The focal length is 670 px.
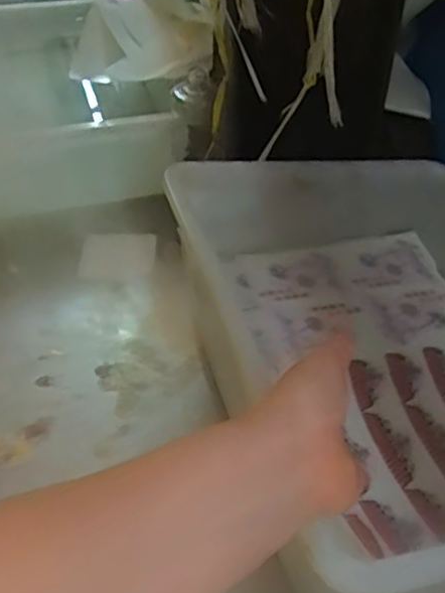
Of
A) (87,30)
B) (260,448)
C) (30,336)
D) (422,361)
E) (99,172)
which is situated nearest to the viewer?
(260,448)

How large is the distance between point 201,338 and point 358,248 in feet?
0.762

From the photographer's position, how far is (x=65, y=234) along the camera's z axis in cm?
94.7

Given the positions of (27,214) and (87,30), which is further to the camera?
(87,30)

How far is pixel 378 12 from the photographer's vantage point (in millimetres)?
782

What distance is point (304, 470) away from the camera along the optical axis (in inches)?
14.16

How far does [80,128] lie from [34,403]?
1.277 ft

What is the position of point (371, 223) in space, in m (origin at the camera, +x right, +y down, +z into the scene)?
(0.190, -0.095, 0.866)

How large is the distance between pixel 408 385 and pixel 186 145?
45.6 cm

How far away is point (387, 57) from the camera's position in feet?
2.747

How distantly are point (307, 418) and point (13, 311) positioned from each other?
573 millimetres

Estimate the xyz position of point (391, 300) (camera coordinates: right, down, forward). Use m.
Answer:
(0.196, 0.004, 0.789)

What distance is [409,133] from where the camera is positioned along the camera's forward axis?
1.018 metres

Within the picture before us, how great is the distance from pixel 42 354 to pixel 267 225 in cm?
31.3

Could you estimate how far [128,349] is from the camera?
2.642 ft

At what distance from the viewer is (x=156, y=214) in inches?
38.65

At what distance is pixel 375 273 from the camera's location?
82.0 centimetres

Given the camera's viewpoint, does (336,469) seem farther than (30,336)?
No

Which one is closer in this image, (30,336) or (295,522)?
(295,522)

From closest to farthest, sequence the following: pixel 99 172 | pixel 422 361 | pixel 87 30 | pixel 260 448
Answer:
1. pixel 260 448
2. pixel 422 361
3. pixel 99 172
4. pixel 87 30

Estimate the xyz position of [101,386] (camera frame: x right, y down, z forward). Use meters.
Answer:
(-0.139, 0.103, 0.767)

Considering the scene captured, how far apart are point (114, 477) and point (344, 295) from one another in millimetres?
506

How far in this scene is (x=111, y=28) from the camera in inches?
42.78
